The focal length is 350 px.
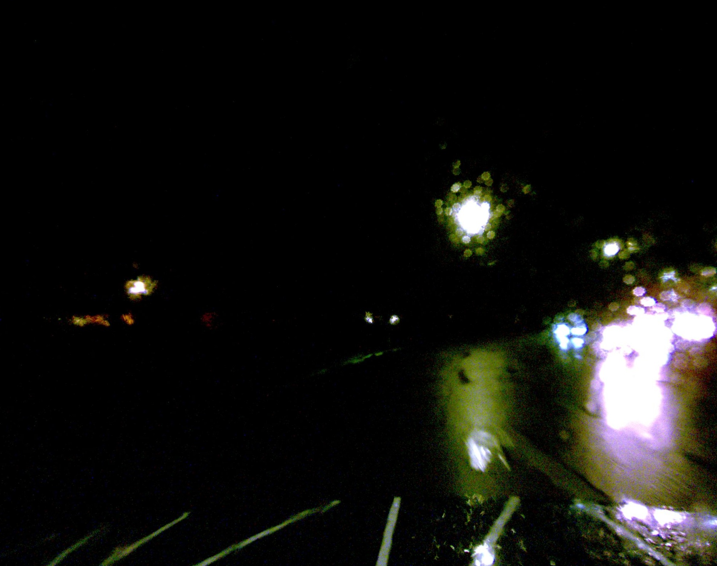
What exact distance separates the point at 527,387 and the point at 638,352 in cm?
1073

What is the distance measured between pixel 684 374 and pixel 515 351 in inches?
340

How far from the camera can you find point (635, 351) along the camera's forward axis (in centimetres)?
1425

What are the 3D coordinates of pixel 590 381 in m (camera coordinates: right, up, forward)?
(6.07, -2.48, 7.97)

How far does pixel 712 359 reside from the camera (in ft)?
35.5

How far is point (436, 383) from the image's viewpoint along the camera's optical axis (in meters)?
8.79

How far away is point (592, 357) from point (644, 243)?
432 inches

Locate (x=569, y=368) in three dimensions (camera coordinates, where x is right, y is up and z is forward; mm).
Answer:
(7104, -2750, 10411)

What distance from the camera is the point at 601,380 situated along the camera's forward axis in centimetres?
804

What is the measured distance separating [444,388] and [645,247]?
1932cm

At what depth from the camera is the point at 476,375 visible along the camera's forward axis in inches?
385

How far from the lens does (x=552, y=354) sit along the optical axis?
576 inches

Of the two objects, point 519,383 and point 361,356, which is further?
point 361,356

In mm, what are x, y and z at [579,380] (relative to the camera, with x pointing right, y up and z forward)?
(5934, -2524, 8210)

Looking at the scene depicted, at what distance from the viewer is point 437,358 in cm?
1501

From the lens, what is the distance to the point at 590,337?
86.5 feet

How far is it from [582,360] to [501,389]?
676cm

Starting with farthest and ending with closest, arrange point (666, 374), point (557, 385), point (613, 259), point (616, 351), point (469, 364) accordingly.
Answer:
point (613, 259)
point (616, 351)
point (469, 364)
point (666, 374)
point (557, 385)

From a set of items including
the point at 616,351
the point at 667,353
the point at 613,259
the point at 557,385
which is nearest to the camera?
the point at 557,385

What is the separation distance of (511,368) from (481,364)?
4.76 ft

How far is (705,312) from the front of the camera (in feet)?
224

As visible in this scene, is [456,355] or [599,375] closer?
[599,375]

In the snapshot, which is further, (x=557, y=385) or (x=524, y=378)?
(x=524, y=378)
